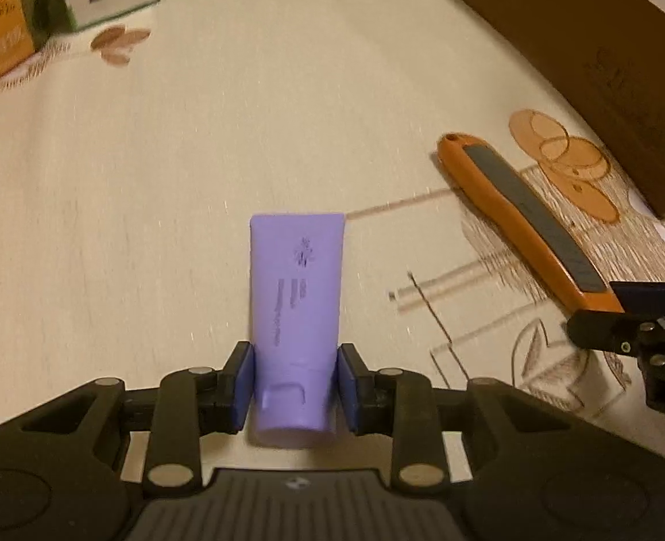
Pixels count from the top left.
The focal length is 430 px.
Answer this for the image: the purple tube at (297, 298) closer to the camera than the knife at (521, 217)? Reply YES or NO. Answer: YES
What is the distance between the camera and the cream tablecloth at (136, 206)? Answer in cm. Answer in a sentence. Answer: The cream tablecloth at (136, 206) lies at roughly 20.8 centimetres from the camera.
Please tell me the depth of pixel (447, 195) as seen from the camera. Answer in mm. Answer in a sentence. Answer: From where the picture was taken, pixel (447, 195) is about 228 millimetres away.
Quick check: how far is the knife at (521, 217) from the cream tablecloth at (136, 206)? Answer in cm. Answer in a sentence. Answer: Taking depth into account, the knife at (521, 217) and the cream tablecloth at (136, 206) are 20.0 centimetres apart.
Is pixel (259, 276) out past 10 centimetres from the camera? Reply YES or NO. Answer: YES
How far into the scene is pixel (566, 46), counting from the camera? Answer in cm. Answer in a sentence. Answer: From the viewpoint of this photo, pixel (566, 46) is 28.1 centimetres away.
